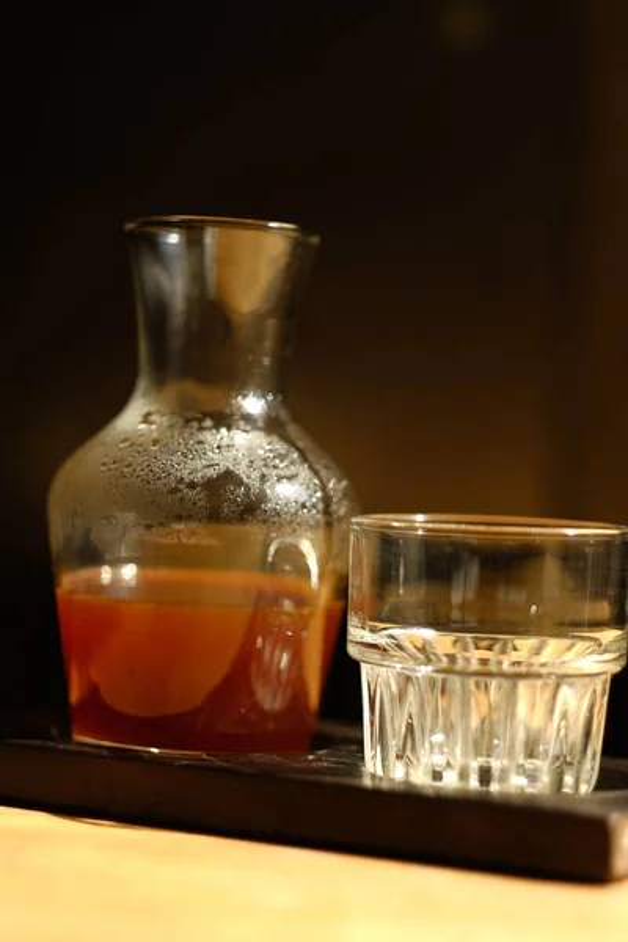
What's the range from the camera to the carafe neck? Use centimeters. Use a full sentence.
The distance between the camera and the carafe neck comes out to 67.5 centimetres.
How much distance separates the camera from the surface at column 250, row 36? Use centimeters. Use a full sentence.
The surface at column 250, row 36 has a depth from the camera of 75.0 centimetres.
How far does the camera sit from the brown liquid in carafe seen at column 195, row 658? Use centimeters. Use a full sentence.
The brown liquid in carafe seen at column 195, row 658 is at a depth of 64.8 centimetres.
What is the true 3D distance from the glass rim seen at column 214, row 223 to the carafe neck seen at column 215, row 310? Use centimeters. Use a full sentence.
The 3D distance between the glass rim seen at column 214, row 223 and the carafe neck seen at column 215, row 310 comes to 2.5 centimetres.
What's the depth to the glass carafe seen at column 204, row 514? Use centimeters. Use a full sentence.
In this image, the depth of the glass carafe seen at column 204, row 514 is roughly 65.4 centimetres.
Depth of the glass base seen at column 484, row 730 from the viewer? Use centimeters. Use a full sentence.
The distance between the lens and the glass base seen at column 484, row 730 is 60.9 centimetres.
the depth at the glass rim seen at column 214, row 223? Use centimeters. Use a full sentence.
The glass rim seen at column 214, row 223 is at a depth of 66.7 centimetres.
